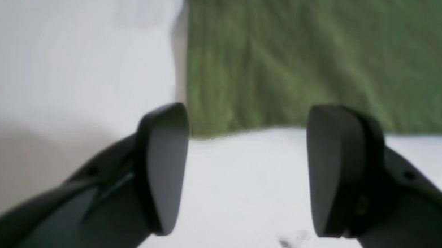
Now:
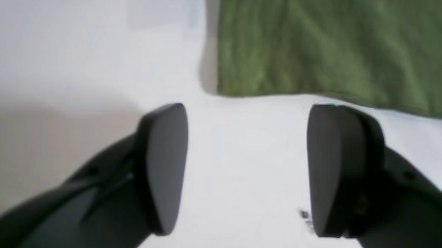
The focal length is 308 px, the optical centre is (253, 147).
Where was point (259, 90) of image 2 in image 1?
[229, 129]
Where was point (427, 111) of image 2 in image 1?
[392, 129]
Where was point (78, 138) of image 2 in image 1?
hidden
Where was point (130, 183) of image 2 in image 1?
on the gripper
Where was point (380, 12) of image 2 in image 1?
[338, 44]
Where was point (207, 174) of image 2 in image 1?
[186, 214]
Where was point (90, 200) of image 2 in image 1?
on the gripper
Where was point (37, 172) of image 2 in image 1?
hidden
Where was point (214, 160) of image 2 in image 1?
[192, 200]
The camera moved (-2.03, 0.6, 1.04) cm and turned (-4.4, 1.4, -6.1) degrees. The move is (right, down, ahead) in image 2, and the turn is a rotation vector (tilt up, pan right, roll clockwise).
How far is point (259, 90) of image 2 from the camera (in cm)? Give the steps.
Match in image 1: (229, 129)
Lens distortion: small
Without the rotation = (229, 129) rotated by (4.4, -1.4, 6.1) degrees = (225, 102)
Disparity in x = 225 - 259 = -34 px
Pixels from centre = 225 - 253 = -28 px
Depth = (focal length * move right - pixels from centre * move ahead) / disparity = (308 * (-2.03) - (-28) * 1.04) / (-34) = (-625.24 - (-29.12)) / (-34) = -596.12 / (-34) = 17.5 cm
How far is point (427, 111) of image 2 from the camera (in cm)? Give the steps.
Match in image 1: (392, 129)
Lens distortion: small
Without the rotation = (392, 129) rotated by (4.4, -1.4, 6.1) degrees = (386, 120)
Disparity in x = 386 - 427 = -41 px
Pixels from centre = 386 - 253 = 133 px
Depth = (focal length * move right - pixels from centre * move ahead) / disparity = (308 * (-2.03) - 133 * 1.04) / (-41) = (-625.24 - 138.32) / (-41) = -763.56 / (-41) = 18.6 cm
